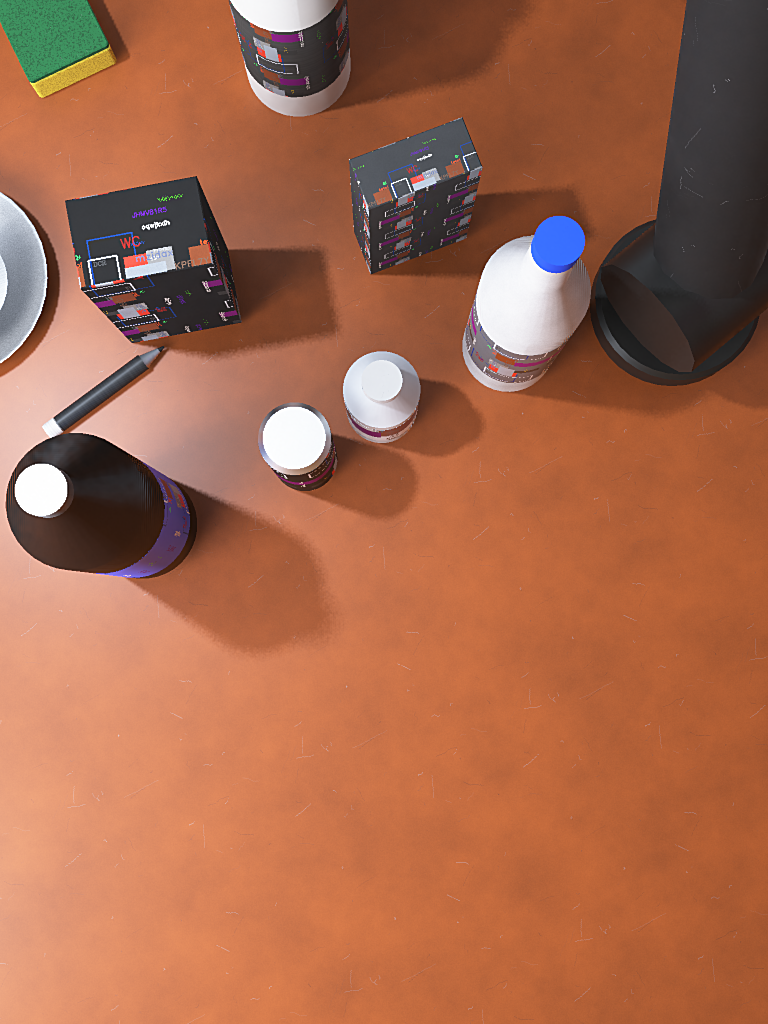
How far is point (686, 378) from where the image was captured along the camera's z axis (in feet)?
3.293

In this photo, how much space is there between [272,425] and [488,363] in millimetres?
178

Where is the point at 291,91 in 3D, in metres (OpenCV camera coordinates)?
(-0.074, -0.338, 1.001)

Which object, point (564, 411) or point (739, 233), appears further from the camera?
point (564, 411)

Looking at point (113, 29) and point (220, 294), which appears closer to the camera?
point (220, 294)

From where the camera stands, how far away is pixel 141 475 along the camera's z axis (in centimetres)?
80.6

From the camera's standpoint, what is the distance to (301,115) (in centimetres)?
105.0

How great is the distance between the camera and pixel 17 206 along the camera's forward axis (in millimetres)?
1025

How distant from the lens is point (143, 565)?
90.1 cm

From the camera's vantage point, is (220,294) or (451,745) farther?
(451,745)

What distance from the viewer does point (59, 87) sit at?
1048mm

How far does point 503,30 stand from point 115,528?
0.572 m

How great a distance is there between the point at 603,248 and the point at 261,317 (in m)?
0.292

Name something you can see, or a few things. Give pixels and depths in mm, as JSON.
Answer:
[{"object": "box", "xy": [154, 259], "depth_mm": 860}]

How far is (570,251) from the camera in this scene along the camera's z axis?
73.7cm

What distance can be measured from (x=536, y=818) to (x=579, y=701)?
100 mm

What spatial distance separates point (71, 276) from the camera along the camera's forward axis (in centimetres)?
104.1

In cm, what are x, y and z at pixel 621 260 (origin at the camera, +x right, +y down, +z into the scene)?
(17.3, -18.3, 90.7)
